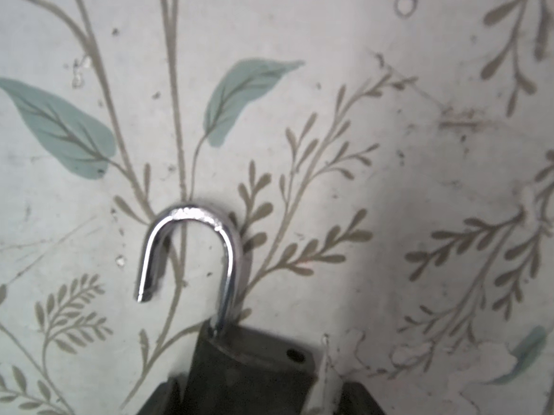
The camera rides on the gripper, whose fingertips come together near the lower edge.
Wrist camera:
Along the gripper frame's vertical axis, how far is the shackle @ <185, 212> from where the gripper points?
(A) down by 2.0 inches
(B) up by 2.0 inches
(B)

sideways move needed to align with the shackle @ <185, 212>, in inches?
Left by 0.7 inches.

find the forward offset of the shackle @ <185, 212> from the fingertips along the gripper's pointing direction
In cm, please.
1.4 centimeters.

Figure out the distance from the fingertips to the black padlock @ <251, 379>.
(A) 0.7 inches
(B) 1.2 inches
(A)

